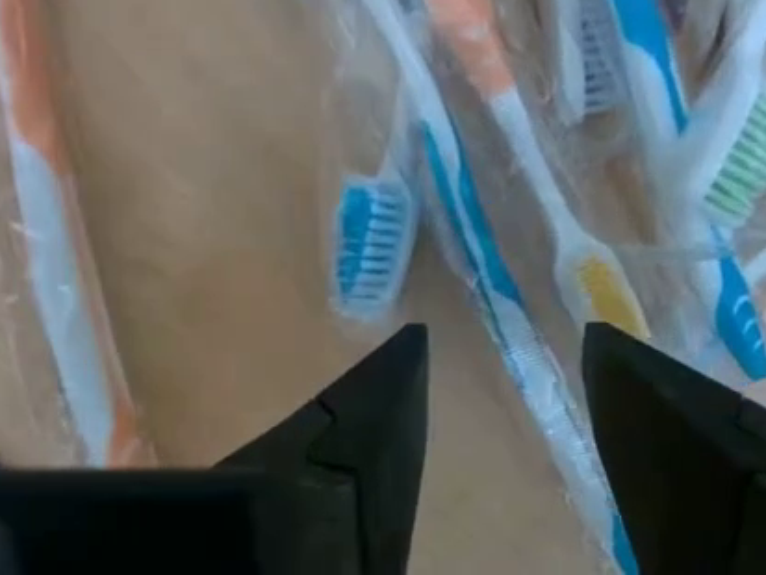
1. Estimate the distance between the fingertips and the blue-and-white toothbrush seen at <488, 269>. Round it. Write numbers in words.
Two centimetres.
